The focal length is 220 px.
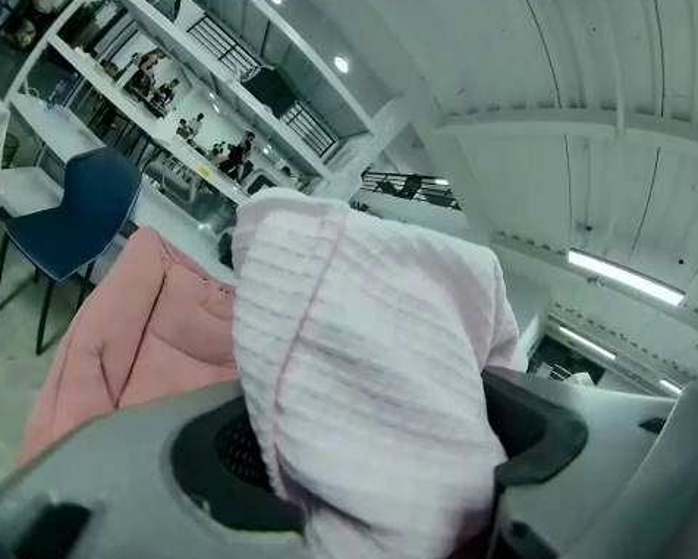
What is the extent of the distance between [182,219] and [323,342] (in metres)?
1.738

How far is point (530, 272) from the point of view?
2.992 metres

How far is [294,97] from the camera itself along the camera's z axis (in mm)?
1000

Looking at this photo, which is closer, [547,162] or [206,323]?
[206,323]

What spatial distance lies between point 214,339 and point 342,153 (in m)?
1.445

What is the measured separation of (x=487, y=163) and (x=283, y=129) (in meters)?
2.129

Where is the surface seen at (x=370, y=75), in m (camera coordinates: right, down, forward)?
(0.149, -2.143, 1.785)

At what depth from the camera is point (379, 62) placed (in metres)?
1.438

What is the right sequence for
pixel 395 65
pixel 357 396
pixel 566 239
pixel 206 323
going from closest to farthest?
pixel 357 396
pixel 206 323
pixel 395 65
pixel 566 239

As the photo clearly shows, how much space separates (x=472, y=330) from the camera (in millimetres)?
83

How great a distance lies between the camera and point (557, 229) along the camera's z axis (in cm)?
183.5

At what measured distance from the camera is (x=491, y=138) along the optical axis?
1.599 metres

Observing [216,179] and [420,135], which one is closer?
[216,179]

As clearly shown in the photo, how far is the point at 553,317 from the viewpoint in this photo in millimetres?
3327

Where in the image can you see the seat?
(122, 330)

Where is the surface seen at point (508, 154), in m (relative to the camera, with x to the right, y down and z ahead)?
(1.521, -1.212, 1.612)

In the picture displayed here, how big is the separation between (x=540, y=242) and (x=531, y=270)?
836mm

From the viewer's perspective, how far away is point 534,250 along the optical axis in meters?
2.425

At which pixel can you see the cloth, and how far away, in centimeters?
(357, 374), 6.8 centimeters
